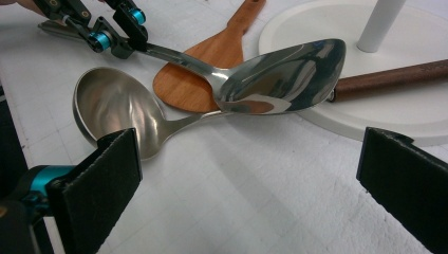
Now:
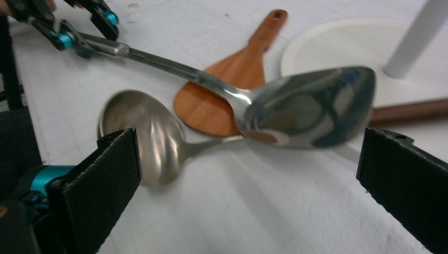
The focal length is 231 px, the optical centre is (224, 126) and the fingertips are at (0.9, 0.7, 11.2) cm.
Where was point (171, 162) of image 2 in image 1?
[151, 139]
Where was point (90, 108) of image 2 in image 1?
[69, 93]
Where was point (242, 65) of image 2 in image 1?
[221, 46]
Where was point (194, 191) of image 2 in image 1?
[175, 165]
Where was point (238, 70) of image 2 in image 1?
[217, 51]
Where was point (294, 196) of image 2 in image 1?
[272, 164]
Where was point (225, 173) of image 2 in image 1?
[205, 147]
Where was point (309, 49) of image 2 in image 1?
[286, 29]
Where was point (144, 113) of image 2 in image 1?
[121, 92]
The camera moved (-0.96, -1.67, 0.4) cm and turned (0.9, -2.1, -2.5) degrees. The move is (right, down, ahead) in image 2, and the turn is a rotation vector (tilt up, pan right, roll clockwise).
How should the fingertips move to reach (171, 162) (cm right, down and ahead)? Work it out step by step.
In image 1: (151, 139)
Lens distortion: small
With the camera's turn undone = (151, 139) rotated by (-0.9, 2.1, 2.5) degrees = (160, 139)
Shift in y = 139 - 162 = -23 px
Pixels from centre = 139 - 126 = 13 px
Depth = (focal length · move down - pixels from centre · move ahead) / shift = (231 · (-1.67) - 13 · 0.4) / (-23) = (-385.77 - 5.2) / (-23) = -390.97 / (-23) = 17.0 cm
Right of the camera = (x - centre x) · depth / focal length = (171 - 224) · 17.0 / 231 = -3.9 cm
Down from the camera = (y - centre y) · depth / focal length = (162 - 126) · 17.0 / 231 = 2.6 cm
From the fingertips = (right, down, depth) - fingertips = (-3.9, 2.6, 17.0) - (0.9, 0.7, 11.2) = (-4.8, 1.9, 5.8) cm
Between the fingers? no
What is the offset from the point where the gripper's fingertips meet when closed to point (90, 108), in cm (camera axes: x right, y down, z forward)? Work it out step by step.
In image 1: (69, 93)
Lens distortion: small
With the camera's turn undone = (69, 93) rotated by (-0.9, 2.1, 2.5) degrees = (83, 91)
Shift in y = 91 - 108 = -17 px
Pixels from centre = 91 - 126 = -35 px
Depth = (focal length · move down - pixels from centre · move ahead) / shift = (231 · (-1.67) - (-35) · 0.4) / (-17) = (-385.77 - (-14)) / (-17) = -371.77 / (-17) = 21.9 cm
Right of the camera = (x - centre x) · depth / focal length = (90 - 224) · 21.9 / 231 = -12.7 cm
Down from the camera = (y - centre y) · depth / focal length = (108 - 126) · 21.9 / 231 = -1.7 cm
From the fingertips = (right, down, depth) - fingertips = (-12.7, -1.7, 21.9) - (0.9, 0.7, 11.2) = (-13.6, -2.4, 10.7) cm
Between the fingers? no
